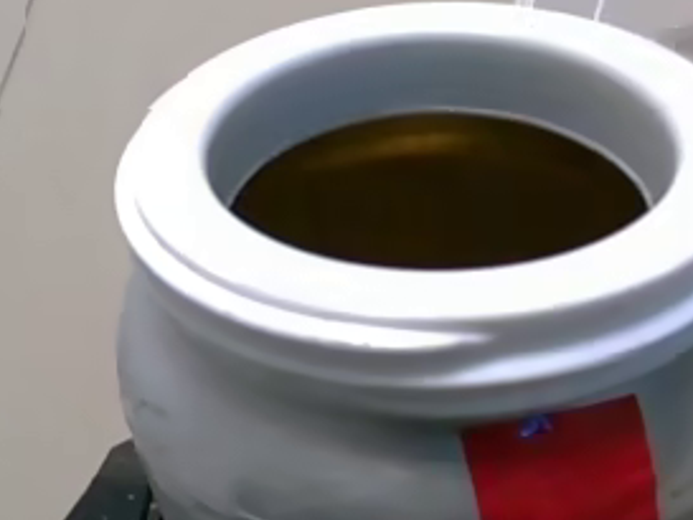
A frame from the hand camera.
Between the spot at 638,135 and the spot at 493,366, the greater distance from the camera belongs to the spot at 638,135.
The camera depth at the spot at 371,194 is 9.7 cm.
The distance from the camera to the spot at 549,237 is 9.5 cm.
The spot at 671,102 has a depth from the camera of 8.2 cm.
The straight-line distance between the spot at 638,135 and the spot at 493,366 is 3.2 cm.
